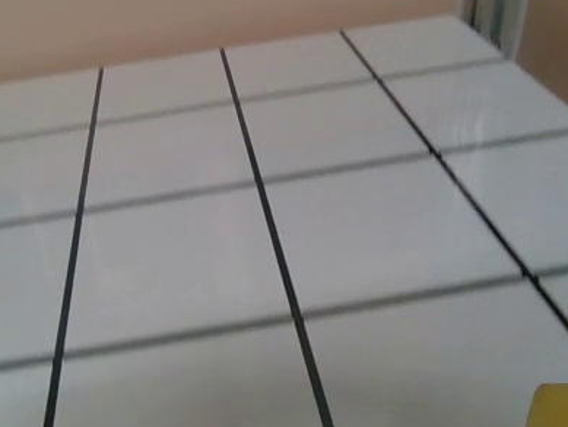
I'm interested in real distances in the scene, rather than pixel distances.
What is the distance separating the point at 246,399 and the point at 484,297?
0.350 ft

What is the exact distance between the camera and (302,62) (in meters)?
0.440

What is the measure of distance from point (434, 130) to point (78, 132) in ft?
0.751

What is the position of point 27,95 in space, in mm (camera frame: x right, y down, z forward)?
(-199, -91, 429)

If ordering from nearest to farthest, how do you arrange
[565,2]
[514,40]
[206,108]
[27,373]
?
[27,373] < [206,108] < [565,2] < [514,40]

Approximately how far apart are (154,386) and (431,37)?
0.357 m

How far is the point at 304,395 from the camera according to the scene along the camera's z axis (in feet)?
0.694

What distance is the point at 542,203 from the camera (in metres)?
0.291

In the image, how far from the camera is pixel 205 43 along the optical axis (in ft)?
1.590

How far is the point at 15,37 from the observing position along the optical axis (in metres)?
0.446

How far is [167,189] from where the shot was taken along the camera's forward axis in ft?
1.049

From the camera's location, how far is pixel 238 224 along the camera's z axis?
0.291 m

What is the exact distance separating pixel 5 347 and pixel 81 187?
0.115m

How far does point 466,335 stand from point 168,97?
0.885ft

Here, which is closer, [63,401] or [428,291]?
[63,401]

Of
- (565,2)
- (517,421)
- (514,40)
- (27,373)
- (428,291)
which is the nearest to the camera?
(517,421)

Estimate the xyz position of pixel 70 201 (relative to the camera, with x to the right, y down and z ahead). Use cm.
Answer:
(-12.1, -0.7, 31.6)

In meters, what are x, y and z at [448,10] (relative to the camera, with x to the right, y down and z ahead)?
(0.144, -0.178, 0.518)

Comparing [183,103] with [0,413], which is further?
[183,103]

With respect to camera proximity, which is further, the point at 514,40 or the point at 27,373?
the point at 514,40

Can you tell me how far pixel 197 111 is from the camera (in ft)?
1.274

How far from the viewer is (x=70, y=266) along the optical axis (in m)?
0.273
